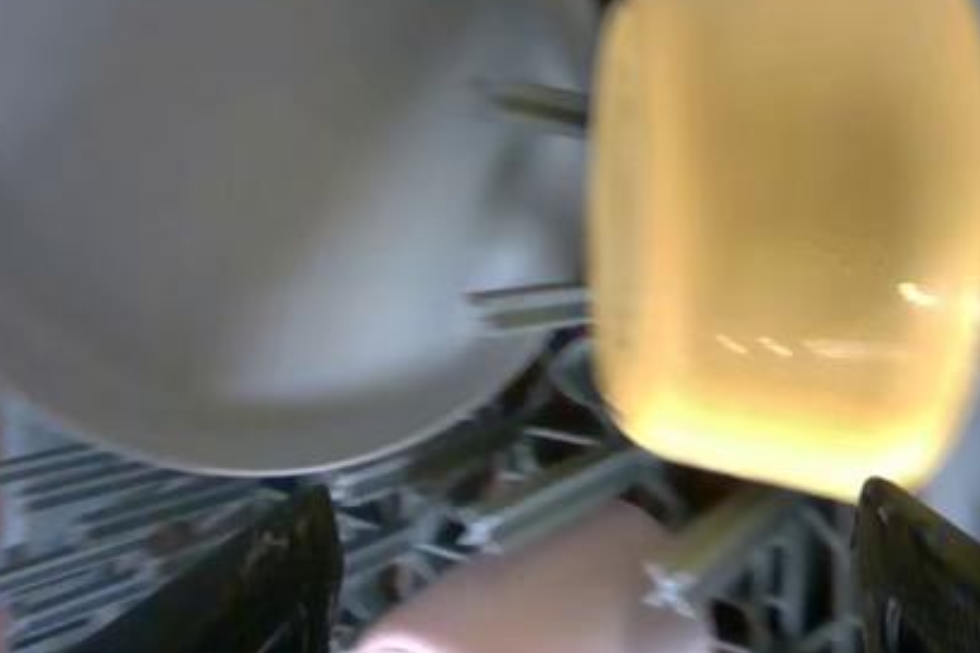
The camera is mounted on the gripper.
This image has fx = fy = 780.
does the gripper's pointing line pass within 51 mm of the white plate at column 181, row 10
no
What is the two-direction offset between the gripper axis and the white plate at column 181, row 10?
left 103 mm / up 41 mm
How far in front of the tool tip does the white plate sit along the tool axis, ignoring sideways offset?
126 mm
